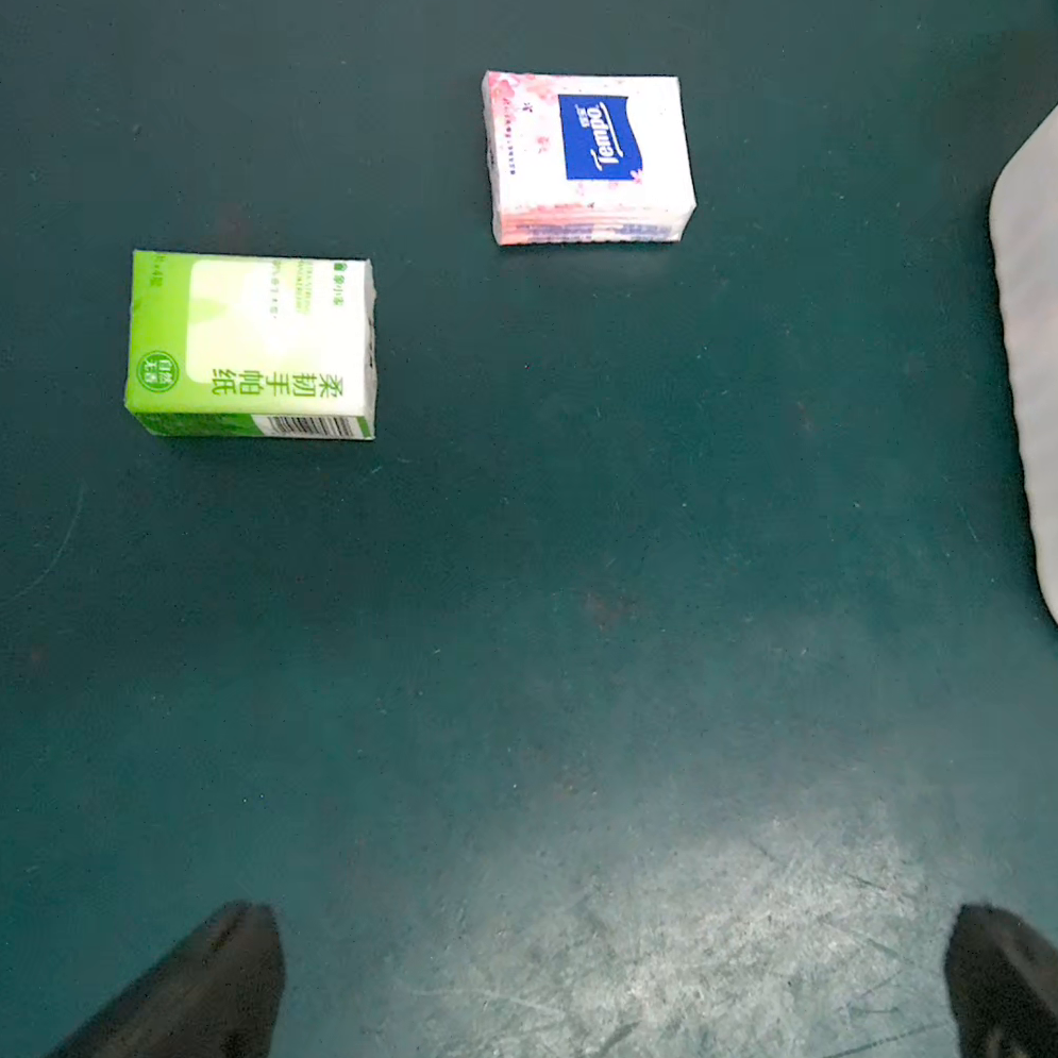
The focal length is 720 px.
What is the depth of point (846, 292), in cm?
30.1
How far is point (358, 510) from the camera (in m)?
0.253
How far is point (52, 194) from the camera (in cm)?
25.0
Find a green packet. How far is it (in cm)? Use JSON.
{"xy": [248, 330], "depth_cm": 22.9}
